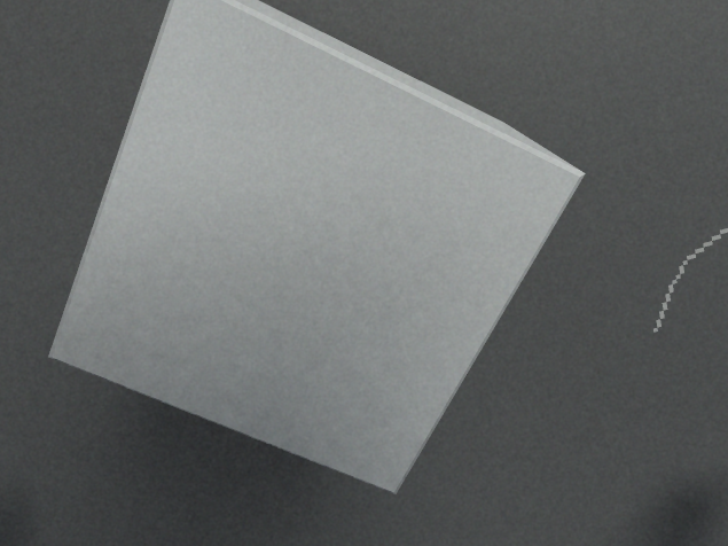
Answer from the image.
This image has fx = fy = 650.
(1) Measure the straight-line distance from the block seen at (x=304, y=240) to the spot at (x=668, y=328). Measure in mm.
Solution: About 65 mm
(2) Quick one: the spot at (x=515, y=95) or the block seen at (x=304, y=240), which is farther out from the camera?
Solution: The spot at (x=515, y=95)
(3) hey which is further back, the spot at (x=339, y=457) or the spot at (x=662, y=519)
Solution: The spot at (x=662, y=519)
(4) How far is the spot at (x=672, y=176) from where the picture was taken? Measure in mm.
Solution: About 87 mm
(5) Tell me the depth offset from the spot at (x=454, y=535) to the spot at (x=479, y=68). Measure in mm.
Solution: About -25 mm
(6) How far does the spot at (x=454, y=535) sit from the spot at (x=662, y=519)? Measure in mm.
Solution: About 34 mm
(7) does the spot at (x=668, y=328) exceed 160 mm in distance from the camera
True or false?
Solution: False
